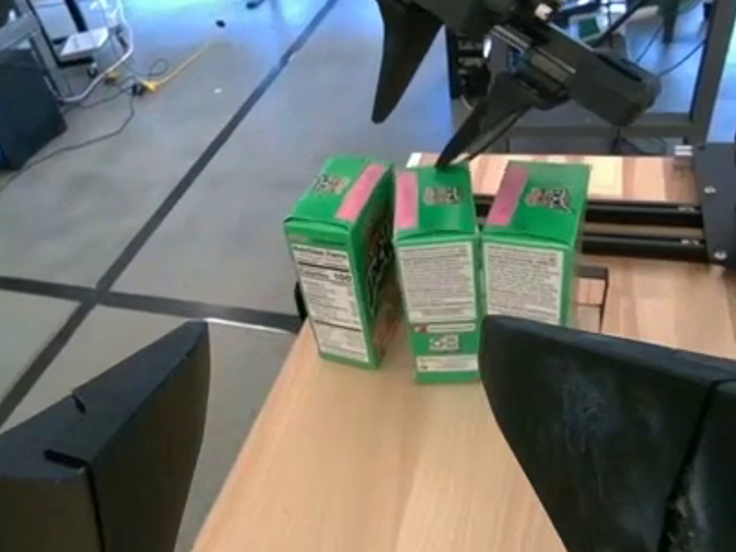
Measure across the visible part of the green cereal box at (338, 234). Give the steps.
Physical span ≈ 13.6 cm
Edges: (337, 157), (340, 361)
Apparent span = √((340 − 337)² + (361 − 157)²) = 204 px
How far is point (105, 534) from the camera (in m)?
0.063
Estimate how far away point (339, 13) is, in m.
3.963
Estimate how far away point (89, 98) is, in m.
3.714
